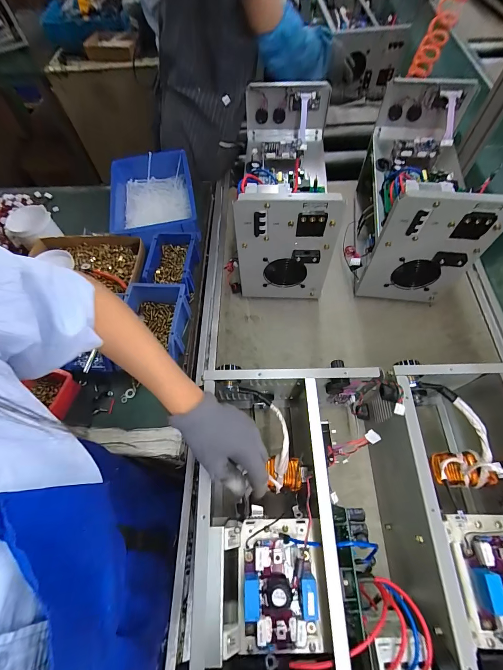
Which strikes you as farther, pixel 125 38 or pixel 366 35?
pixel 125 38

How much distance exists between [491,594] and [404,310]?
49.2cm

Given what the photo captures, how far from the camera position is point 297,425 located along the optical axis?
23.12 inches

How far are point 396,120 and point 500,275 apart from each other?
0.435m

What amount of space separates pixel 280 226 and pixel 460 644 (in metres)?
0.568

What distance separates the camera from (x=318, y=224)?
494 mm

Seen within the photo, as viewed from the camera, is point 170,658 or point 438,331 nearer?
point 170,658

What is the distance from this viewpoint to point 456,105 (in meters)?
0.617

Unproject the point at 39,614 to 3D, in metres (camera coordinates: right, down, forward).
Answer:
(-0.146, 0.193, 0.204)

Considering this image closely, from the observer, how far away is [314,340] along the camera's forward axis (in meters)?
0.677

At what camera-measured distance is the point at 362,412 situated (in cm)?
55.4

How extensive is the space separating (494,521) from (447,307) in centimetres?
42.9

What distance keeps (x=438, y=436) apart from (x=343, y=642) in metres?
0.382

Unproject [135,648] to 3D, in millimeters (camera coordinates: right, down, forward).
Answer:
(-138, 374, 351)

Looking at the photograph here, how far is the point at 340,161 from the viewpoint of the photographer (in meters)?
0.975

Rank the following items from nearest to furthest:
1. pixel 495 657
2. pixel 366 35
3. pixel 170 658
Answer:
pixel 495 657 < pixel 170 658 < pixel 366 35

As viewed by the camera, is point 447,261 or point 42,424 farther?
point 447,261

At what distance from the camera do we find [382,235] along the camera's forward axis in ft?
1.729

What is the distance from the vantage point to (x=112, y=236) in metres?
0.712

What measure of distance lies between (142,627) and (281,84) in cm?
93.5

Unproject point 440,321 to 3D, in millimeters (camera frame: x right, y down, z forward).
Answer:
(419, -30, 655)

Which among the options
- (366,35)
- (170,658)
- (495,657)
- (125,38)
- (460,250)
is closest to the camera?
(495,657)

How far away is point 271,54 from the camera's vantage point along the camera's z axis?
0.737 m
